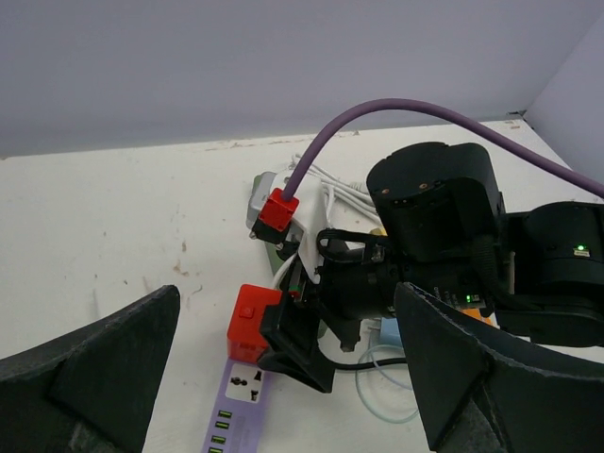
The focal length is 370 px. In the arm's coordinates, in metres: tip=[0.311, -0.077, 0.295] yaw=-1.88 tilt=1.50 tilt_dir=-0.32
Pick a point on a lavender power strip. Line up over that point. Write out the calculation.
Lavender power strip: pixel (240, 406)
Going straight down, the gripper lands at: (251, 418)
Error right in the image ≈ -0.012 m
Error up in the image ≈ 0.010 m
Image right, in the arm's axes = (cos(yaw), sin(yaw)) = (cos(-1.88), sin(-1.88)) = (-0.304, -0.953)
Image up, in the arm's axes = (-sin(yaw), cos(yaw)) = (0.953, -0.304)
Move = error right × image right + error up × image up = -0.012 × (-0.304, -0.953) + 0.010 × (0.953, -0.304) = (0.013, 0.008) m
Target = tip + move = (0.311, -0.077) + (0.013, 0.008) = (0.324, -0.069) m
Length of the move = √(0.013² + 0.008²) = 0.015 m
Lined up before moving (within 0.02 m)? 0.015 < 0.02, so yes
